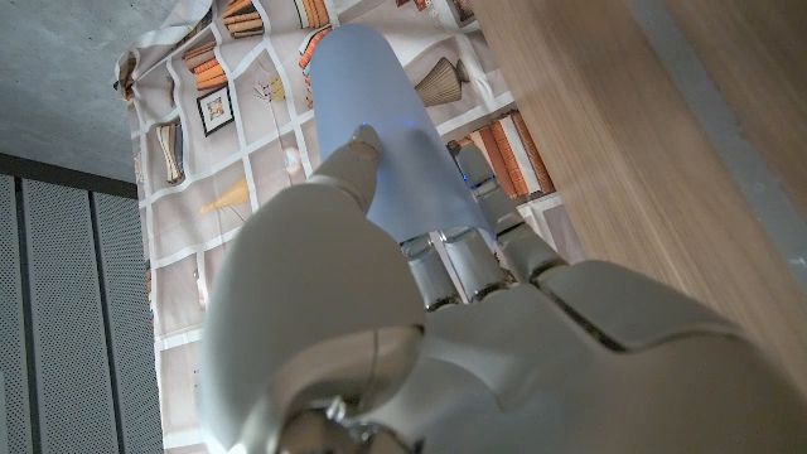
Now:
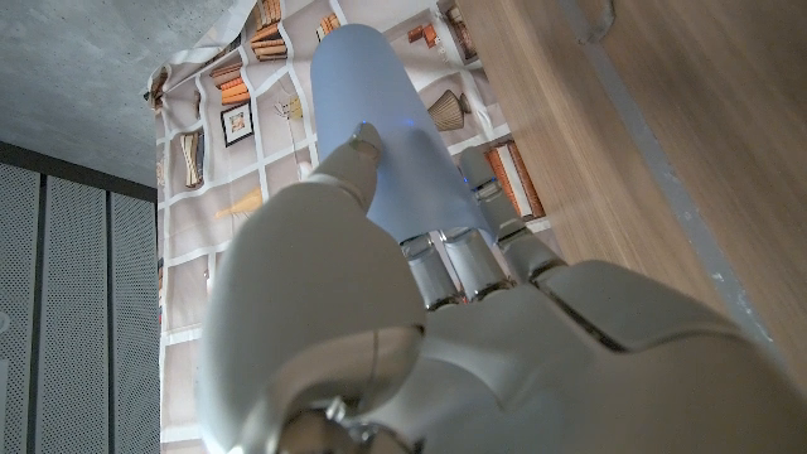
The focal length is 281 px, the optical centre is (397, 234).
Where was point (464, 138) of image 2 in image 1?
[463, 110]
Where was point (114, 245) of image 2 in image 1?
[102, 247]
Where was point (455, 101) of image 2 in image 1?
[451, 70]
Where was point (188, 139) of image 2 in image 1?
[165, 130]
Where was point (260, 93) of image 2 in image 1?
[237, 75]
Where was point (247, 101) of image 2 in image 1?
[225, 84]
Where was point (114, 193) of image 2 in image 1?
[96, 193]
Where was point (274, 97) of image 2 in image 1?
[253, 78]
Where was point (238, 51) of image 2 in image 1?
[210, 28]
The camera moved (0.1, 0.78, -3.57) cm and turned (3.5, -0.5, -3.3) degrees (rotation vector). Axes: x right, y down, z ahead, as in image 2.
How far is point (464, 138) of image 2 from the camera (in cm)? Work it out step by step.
In image 1: (463, 110)
Lens distortion: small, but non-square pixels can throw off triangulation
Estimated depth ~ 52.1 cm
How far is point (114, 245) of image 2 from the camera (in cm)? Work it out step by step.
In image 1: (102, 247)
Lens distortion: small
With the camera's turn undone = (102, 247) rotated by (-3.5, 0.5, 3.3) degrees = (106, 247)
Disparity in x = 106 - 114 = -8 px, too small to triangulate
Estimated depth ~ 121.8 cm
